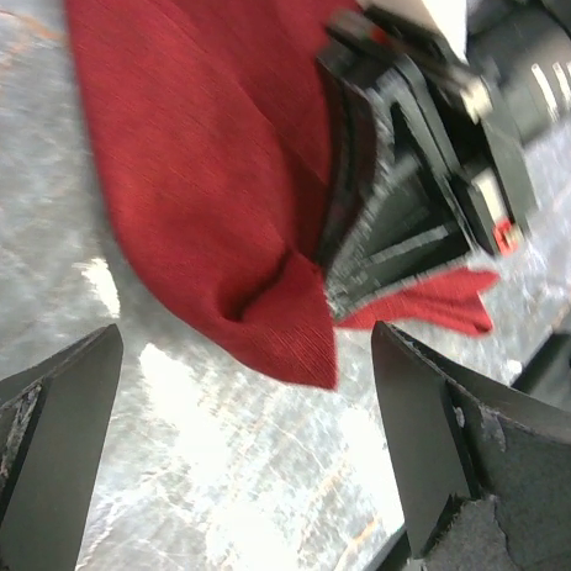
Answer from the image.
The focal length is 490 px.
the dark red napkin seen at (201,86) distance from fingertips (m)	0.123
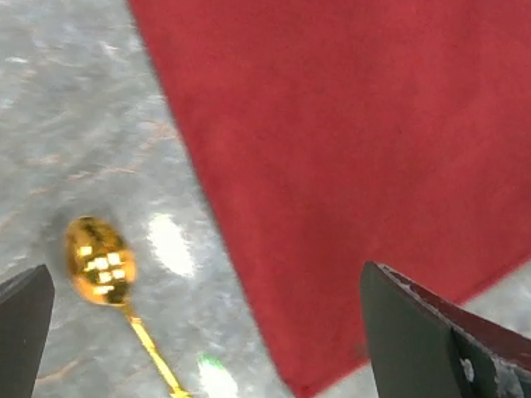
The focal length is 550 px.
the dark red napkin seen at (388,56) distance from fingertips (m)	0.366
